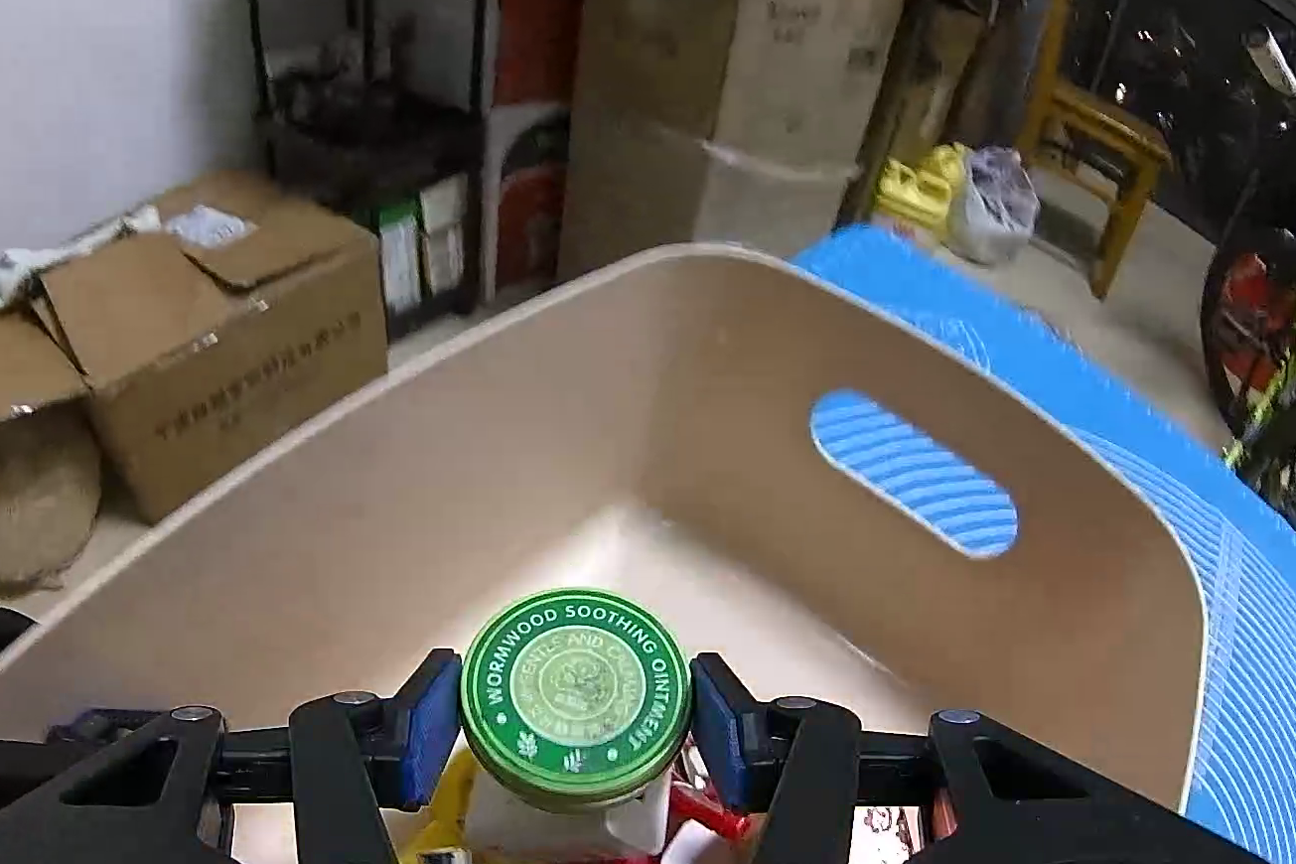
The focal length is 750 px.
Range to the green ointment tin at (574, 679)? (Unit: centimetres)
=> 12.5
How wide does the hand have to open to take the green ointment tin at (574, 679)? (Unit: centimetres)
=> 3.9
